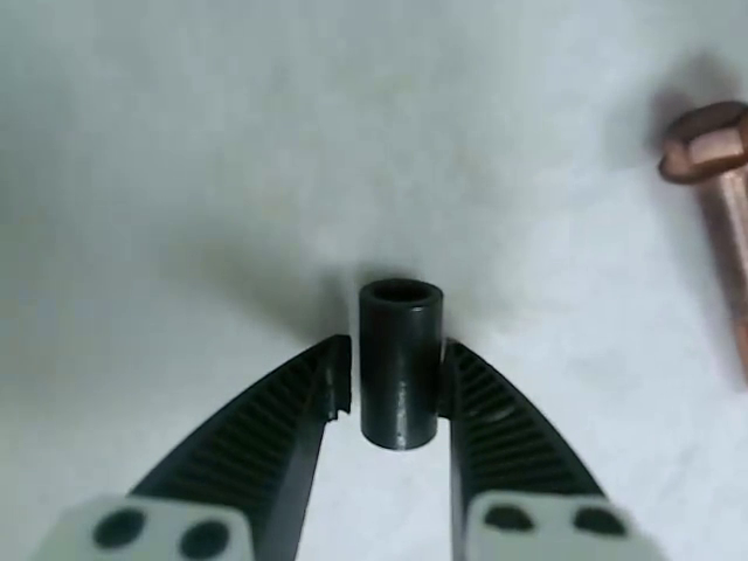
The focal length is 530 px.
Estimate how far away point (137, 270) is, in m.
0.12
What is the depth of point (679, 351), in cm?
12.6
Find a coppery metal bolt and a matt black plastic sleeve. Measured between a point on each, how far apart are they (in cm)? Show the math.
Coppery metal bolt: pixel (704, 138), depth: about 9.8 cm
Matt black plastic sleeve: pixel (399, 364), depth: about 11.3 cm
Offset across the image: about 7.1 cm
Depth offset = 11.3 - 9.8 = 1.5 cm
Straight-line distance = sqrt(offset across the image^2 + depth offset^2) = sqrt(7.1^2 + 1.5^2) = 7.3 cm
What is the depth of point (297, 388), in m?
0.11
